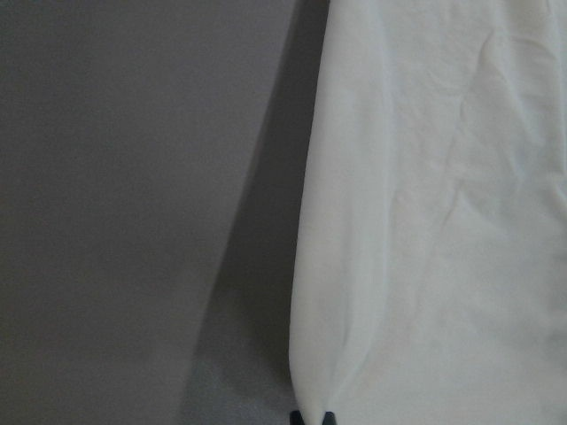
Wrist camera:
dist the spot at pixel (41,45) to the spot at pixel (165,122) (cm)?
5.7 centimetres
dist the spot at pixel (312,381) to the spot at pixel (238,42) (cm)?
14.7 centimetres
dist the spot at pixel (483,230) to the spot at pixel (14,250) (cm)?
21.5 centimetres
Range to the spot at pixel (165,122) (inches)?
7.0 inches
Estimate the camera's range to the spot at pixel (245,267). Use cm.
18.4 centimetres
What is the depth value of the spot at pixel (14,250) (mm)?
162 millimetres
